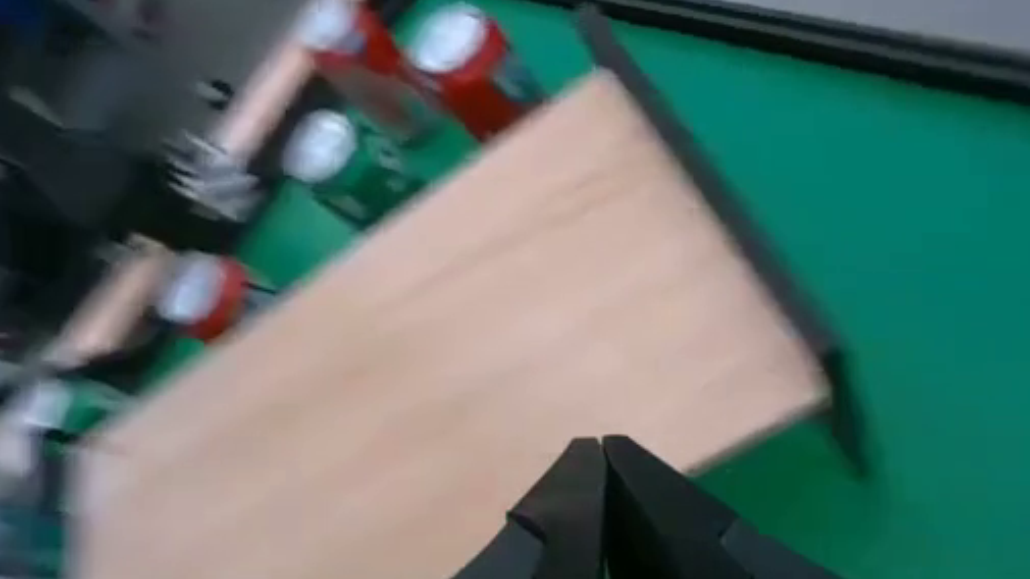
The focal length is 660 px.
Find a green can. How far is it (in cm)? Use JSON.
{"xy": [341, 155], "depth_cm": 44.3}
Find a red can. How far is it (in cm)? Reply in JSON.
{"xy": [359, 60], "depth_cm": 51.7}
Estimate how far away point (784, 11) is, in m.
0.451
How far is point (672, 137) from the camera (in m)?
0.264
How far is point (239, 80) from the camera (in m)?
2.629
